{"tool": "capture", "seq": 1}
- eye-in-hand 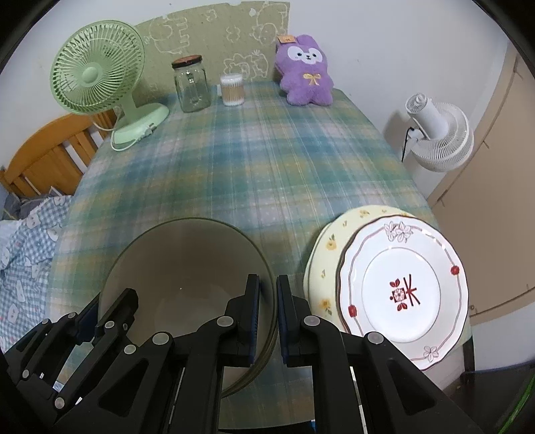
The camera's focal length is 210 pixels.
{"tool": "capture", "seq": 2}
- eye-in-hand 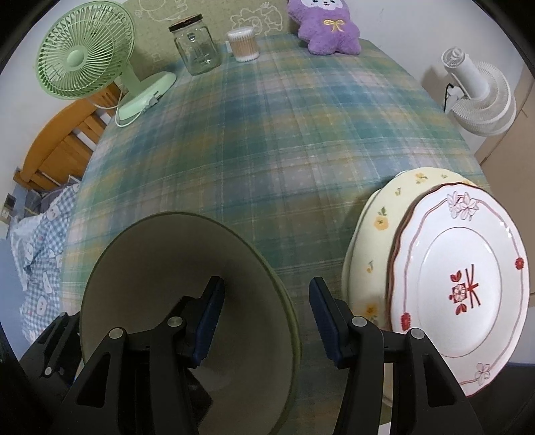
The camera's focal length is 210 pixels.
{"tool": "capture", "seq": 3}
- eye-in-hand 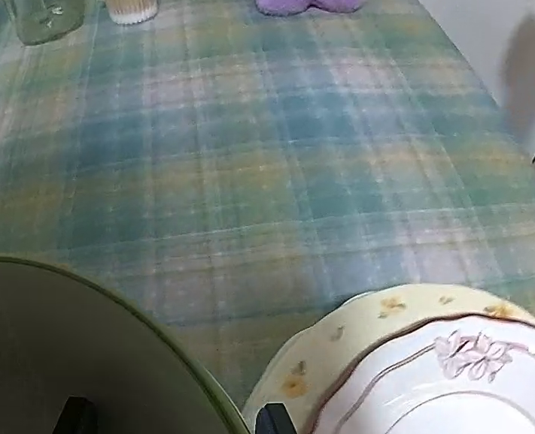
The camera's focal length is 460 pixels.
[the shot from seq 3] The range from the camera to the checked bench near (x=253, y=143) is 13.4 inches.
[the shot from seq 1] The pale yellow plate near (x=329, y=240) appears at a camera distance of 8.0 inches.
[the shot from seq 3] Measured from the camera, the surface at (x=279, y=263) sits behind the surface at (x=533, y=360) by 3.3 inches.
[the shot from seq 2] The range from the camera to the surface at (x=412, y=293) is 4.3 inches.
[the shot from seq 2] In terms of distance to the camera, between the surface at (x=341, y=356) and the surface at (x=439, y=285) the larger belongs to the surface at (x=439, y=285).
